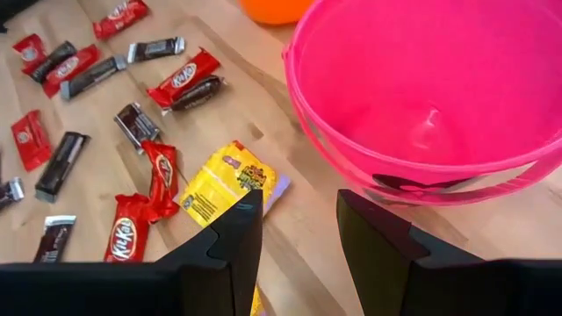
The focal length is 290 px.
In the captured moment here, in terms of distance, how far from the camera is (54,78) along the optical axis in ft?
1.234

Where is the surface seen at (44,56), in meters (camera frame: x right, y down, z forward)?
(-0.348, -0.147, 0.418)

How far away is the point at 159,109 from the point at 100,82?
0.372 ft

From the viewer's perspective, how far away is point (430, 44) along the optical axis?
20.7cm

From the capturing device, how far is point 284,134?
10.83 inches

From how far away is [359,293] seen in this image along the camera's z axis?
87mm

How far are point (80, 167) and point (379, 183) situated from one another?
318mm

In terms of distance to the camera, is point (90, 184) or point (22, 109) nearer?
point (90, 184)

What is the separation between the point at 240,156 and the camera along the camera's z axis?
260 mm

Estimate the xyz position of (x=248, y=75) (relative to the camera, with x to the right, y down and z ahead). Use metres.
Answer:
(-0.035, -0.089, 0.318)

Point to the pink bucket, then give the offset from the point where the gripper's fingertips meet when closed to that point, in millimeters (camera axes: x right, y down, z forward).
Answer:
(421, 96), offset (113, -70, 139)

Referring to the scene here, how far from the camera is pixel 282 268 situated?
22.4cm

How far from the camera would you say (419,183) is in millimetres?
132

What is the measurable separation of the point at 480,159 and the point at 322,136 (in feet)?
0.411

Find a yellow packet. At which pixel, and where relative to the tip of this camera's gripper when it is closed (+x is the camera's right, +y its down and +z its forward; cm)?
(230, 184), offset (-5.4, 0.6, 14.2)

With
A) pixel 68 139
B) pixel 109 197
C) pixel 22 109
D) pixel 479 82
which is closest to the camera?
pixel 479 82

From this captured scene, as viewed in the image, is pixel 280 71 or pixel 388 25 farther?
pixel 280 71

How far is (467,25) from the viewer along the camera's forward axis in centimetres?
18.4

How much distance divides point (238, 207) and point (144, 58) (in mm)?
352
